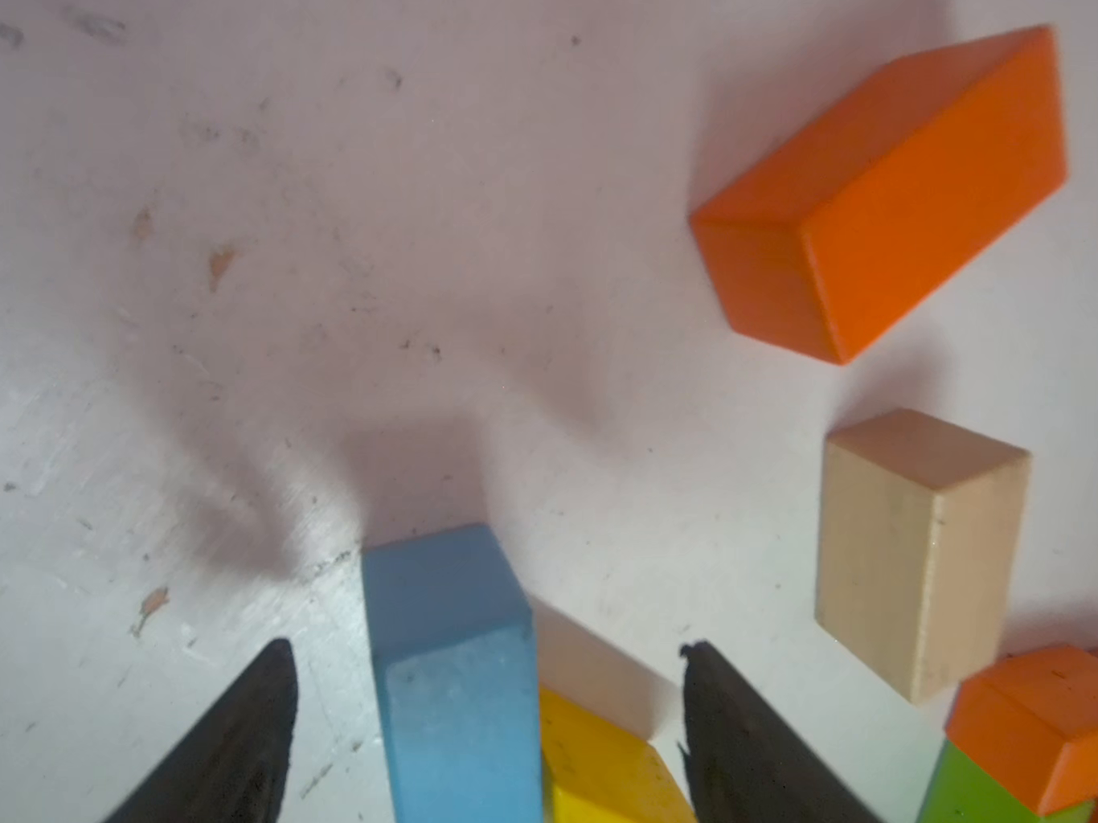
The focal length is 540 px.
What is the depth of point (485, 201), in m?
0.101
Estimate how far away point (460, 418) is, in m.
0.111
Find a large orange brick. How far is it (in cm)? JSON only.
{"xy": [835, 235], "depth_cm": 9.1}
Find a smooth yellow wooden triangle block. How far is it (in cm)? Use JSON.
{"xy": [620, 810], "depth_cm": 11.6}
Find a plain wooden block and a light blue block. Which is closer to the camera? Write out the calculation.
Plain wooden block: pixel (921, 482), depth ≈ 12.3 cm
Light blue block: pixel (449, 616), depth ≈ 9.5 cm
Compare the depths: 9.5 < 12.3
Closer: light blue block
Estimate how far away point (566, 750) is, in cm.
11.9
